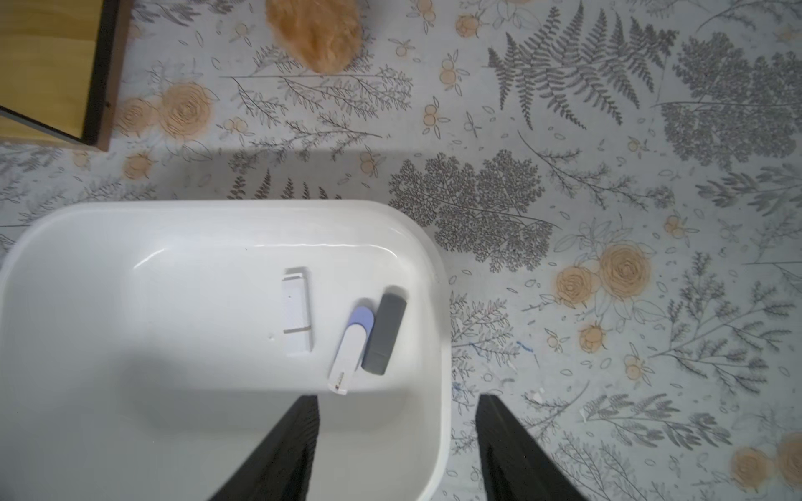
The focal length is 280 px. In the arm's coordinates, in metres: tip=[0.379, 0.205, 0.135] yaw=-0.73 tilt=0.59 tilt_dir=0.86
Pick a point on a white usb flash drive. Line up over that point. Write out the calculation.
White usb flash drive: pixel (293, 284)
Going straight down, the gripper lands at: (400, 342)
Offset right in the picture ~ -0.079 m
Offset up in the picture ~ 0.040 m
Picture right, in the arm's axes = (cos(yaw), sin(yaw)) = (cos(-0.73), sin(-0.73)) = (0.745, -0.667)
Picture up, in the arm's axes = (-sin(yaw), cos(yaw)) = (0.667, 0.745)
Move = offset right * picture right + offset up * picture up = -0.079 * (0.745, -0.667) + 0.040 * (0.667, 0.745) = (-0.032, 0.082) m
Target = tip + move = (0.379, 0.205) + (-0.032, 0.082) = (0.347, 0.287) m
Distance to move = sqrt((-0.032)**2 + 0.082**2) = 0.088 m
Lined up already (within 0.02 m)? 0.088 >= 0.02, so no
